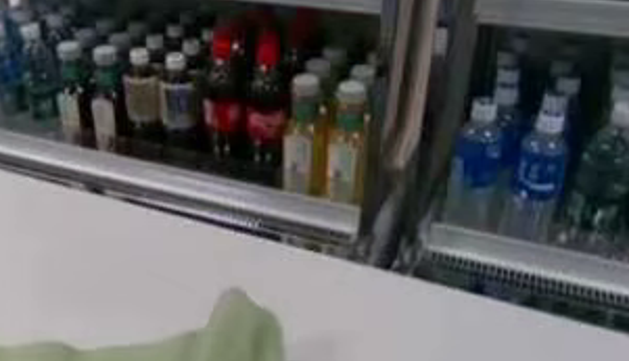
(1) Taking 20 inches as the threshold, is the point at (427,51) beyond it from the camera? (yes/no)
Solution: yes
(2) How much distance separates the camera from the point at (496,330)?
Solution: Maybe 10.4 inches.
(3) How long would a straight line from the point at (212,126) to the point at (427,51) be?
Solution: It comes to 15.2 inches.
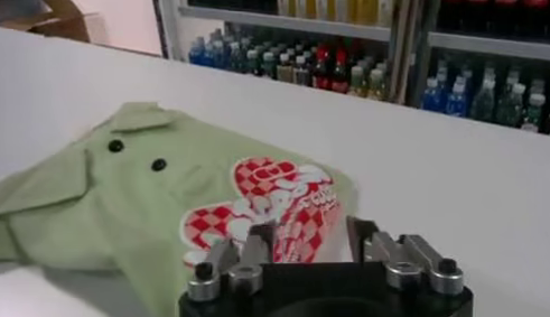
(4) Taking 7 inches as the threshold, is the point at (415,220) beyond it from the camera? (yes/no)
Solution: yes
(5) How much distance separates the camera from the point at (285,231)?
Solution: Maybe 11.3 inches.
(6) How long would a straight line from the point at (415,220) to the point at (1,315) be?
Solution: It comes to 12.7 inches.
